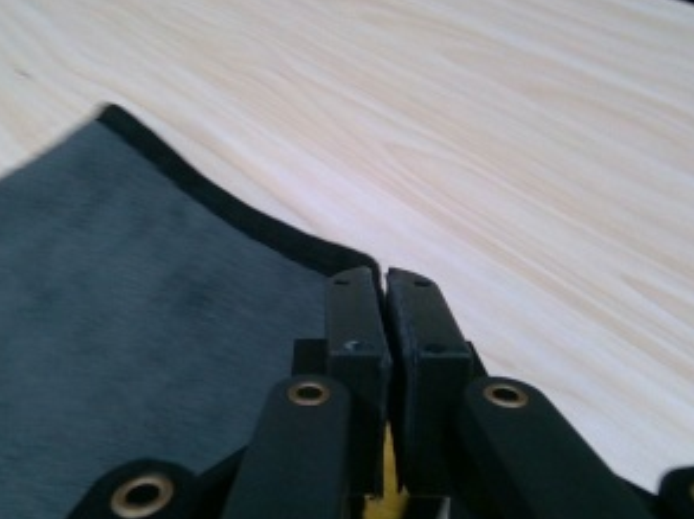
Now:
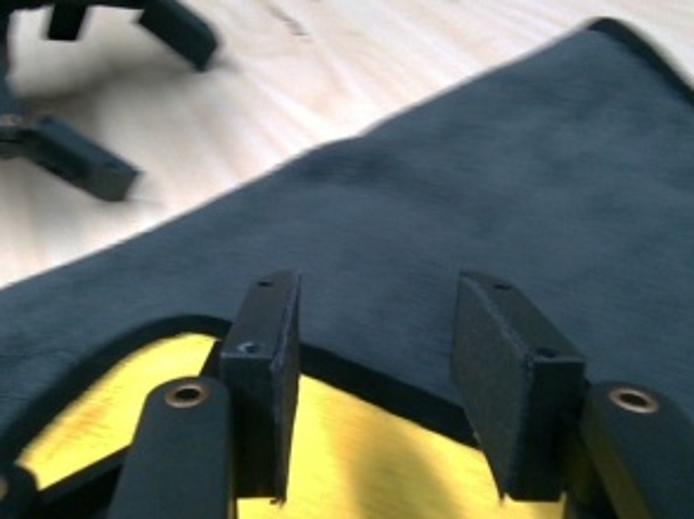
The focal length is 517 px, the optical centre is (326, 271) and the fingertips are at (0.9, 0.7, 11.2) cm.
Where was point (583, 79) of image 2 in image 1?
[85, 179]
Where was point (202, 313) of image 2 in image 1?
out of view
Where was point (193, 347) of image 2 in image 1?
out of view
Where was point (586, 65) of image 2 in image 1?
[88, 162]
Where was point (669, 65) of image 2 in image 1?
[172, 149]
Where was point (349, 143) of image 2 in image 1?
out of view
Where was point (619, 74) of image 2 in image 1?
[120, 168]
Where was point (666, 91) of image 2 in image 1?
[163, 181]
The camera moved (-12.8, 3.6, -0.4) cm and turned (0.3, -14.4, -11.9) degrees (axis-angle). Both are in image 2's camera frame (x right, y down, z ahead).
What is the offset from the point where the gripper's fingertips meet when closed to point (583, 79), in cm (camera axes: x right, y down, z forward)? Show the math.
Same point in image 1: (85, 179)
Lens distortion: small
Without the rotation = (85, 179) rotated by (-0.3, 14.4, 11.9) degrees = (250, 157)
Parallax in x = 250 - 583 = -333 px
Pixels from centre = 250 - 326 = -76 px
Depth = (focal length · move right - pixels from centre · move ahead) / parallax = (517 · (-12.8) - (-76) · (-0.4)) / (-333) = (-6617.6 - 30.4) / (-333) = -6648 / (-333) = 20.0 cm
Right of the camera ≈ 10.1 cm
Down from the camera ≈ -7.5 cm
Offset = (right, down, depth) - fingertips = (10.1, -7.5, 20.0) - (0.9, 0.7, 11.2) = (9.2, -8.2, 8.8) cm
Between the fingers? no
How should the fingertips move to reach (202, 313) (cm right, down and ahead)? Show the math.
Same point in image 1: out of view, so can't triangulate
Estimated depth ≈ 17.0 cm
Right of the camera = (x - centre x) · depth / focal length = (202 - 326) · 17.0 / 517 = -4.1 cm
Down from the camera = (y - centre y) · depth / focal length = (313 - 271) · 17.0 / 517 = 1.4 cm
Offset = (right, down, depth) - fingertips = (-4.1, 1.4, 17.0) - (0.9, 0.7, 11.2) = (-5.0, 0.7, 5.8) cm
Between the fingers? no
